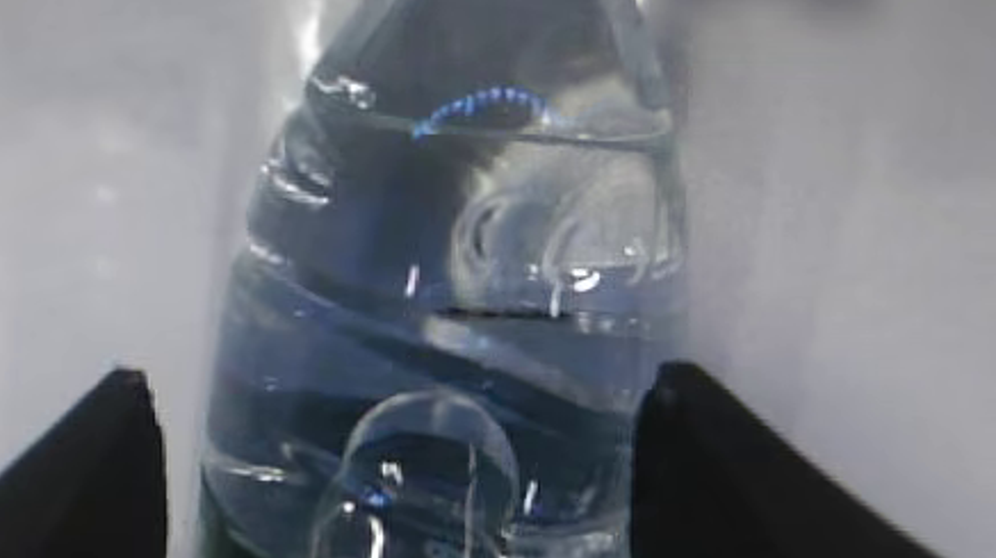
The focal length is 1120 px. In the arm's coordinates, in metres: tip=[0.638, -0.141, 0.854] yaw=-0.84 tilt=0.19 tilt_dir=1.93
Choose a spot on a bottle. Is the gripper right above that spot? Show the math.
Bottle: pixel (454, 276)
Where the gripper would land: (389, 396)
Gap right in the picture ≈ 0.006 m
Gap up in the picture ≈ 0.011 m
Picture right, in the arm's axes = (cos(yaw), sin(yaw)) = (cos(-0.84), sin(-0.84)) = (0.667, -0.745)
Picture up, in the arm's axes = (-sin(yaw), cos(yaw)) = (0.745, 0.667)
Move = gap right * picture right + gap up * picture up = 0.006 * (0.667, -0.745) + 0.011 * (0.745, 0.667) = (0.012, 0.003) m
Target = tip + move = (0.638, -0.141) + (0.012, 0.003) = (0.650, -0.138) m
Length of the move = sqrt(0.012^2 + 0.003^2) = 0.012 m
Lined up (within 0.02 m)? 0.012 < 0.02, so yes
